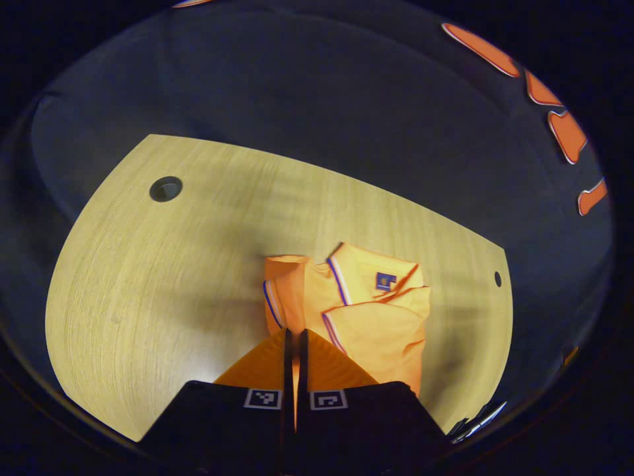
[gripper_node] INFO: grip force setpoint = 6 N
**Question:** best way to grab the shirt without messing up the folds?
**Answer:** Pinch several layers together, lift gently

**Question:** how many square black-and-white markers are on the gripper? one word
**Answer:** Two

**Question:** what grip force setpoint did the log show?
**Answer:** 6 N

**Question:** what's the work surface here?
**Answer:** It's a light wood-grain tabletop with dark round holes in it.

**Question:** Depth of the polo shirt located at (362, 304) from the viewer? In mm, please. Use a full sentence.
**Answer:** The estimated depth of the polo shirt located at (362, 304) from the camera is 277 millimetres.

